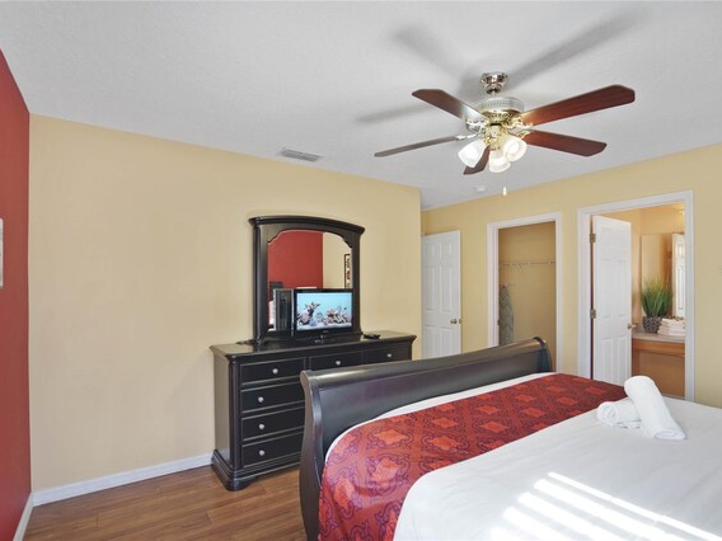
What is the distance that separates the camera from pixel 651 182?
3.42 m

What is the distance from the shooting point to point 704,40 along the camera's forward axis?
179 cm

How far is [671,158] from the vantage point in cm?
330

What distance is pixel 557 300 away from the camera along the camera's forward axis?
4.12 m

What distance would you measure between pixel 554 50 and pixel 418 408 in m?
1.82

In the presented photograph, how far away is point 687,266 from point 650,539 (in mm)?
2966

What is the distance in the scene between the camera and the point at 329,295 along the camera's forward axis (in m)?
3.65

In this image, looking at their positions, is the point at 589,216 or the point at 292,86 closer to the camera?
the point at 292,86

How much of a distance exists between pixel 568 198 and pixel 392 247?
1823 millimetres

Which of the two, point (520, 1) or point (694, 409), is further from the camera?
point (694, 409)

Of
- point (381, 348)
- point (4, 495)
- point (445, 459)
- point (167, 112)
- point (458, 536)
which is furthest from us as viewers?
point (381, 348)

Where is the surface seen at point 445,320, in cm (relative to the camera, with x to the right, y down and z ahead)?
(108, 64, 514)

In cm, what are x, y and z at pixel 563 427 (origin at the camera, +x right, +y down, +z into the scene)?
(89, 69, 177)

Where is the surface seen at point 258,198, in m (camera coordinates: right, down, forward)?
(-0.87, -0.61, 3.38)

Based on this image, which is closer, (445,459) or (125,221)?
(445,459)

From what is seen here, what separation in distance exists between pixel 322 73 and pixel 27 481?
2891 millimetres

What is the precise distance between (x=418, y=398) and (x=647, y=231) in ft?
14.5

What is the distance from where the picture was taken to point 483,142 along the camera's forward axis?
210cm

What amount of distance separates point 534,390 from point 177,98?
2.67 m

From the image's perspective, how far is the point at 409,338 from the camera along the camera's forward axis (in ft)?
11.9

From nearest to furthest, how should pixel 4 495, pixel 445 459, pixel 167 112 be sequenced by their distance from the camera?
pixel 445 459
pixel 4 495
pixel 167 112

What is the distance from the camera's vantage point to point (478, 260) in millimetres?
4882

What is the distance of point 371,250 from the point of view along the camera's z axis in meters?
4.10
